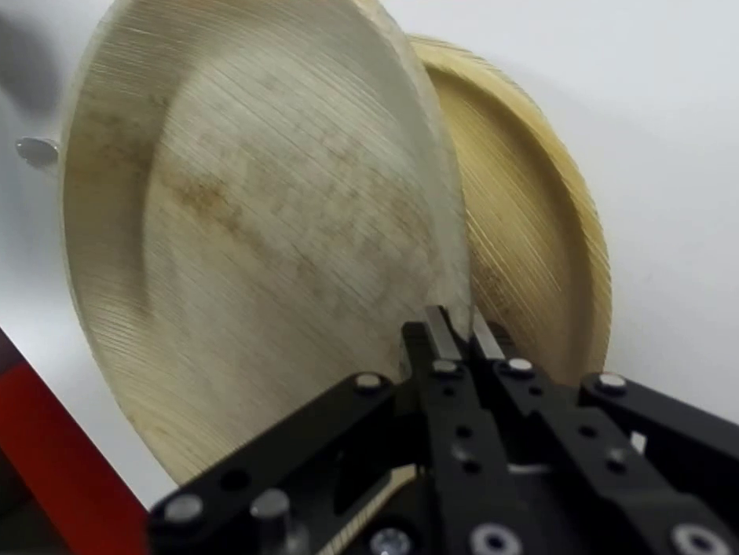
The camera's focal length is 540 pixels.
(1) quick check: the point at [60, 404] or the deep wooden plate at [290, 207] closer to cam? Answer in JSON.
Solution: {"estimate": "deep wooden plate at [290, 207]"}
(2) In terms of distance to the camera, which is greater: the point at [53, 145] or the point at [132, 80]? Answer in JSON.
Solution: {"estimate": "point at [53, 145]"}
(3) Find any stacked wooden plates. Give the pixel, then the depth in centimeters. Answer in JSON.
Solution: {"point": [532, 207], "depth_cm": 24.0}
